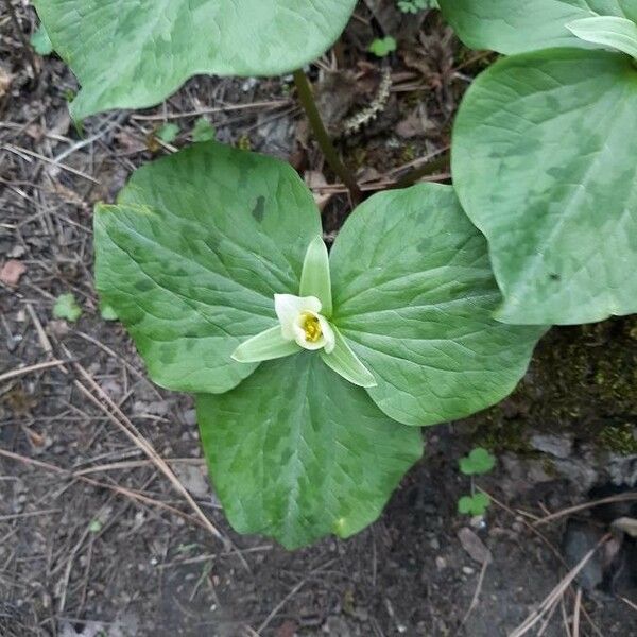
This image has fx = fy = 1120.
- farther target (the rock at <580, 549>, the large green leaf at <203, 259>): The rock
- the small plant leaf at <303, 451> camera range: 22.0 inches
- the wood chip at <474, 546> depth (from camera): 27.5 inches
